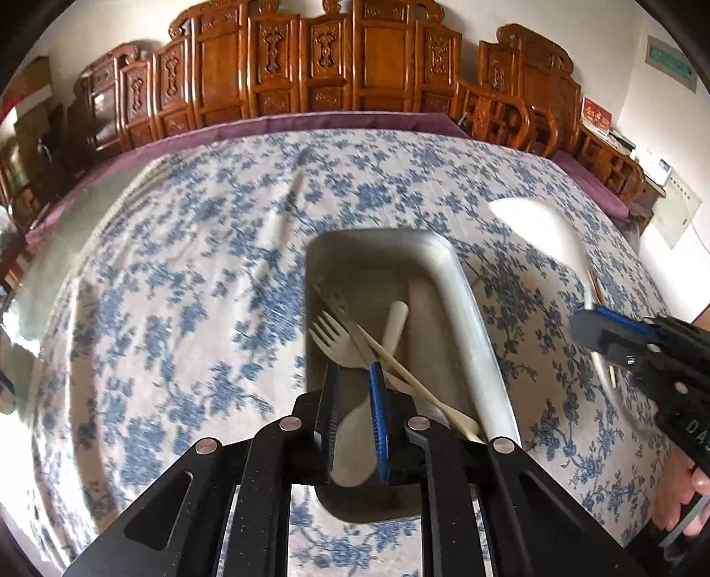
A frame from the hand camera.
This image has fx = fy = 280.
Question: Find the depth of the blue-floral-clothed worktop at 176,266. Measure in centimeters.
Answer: 27.0

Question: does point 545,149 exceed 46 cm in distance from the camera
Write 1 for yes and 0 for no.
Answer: 1

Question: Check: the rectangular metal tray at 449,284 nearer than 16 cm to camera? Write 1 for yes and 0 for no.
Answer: 0

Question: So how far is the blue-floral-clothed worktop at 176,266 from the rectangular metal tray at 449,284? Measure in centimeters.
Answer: 29.1

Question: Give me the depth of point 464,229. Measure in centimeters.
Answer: 32.7

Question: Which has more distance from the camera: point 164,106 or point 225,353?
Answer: point 164,106

